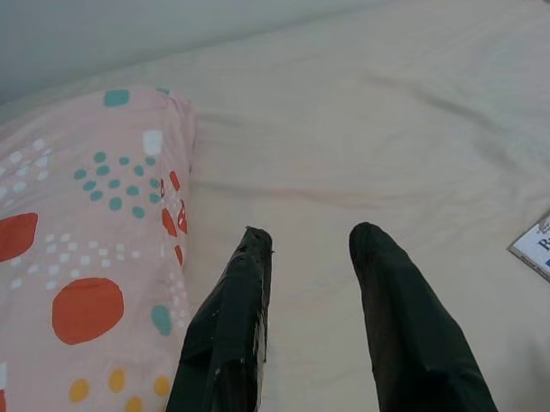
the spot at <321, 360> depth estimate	373mm
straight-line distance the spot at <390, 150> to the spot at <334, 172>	92mm
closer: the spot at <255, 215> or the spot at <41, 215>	the spot at <41, 215>
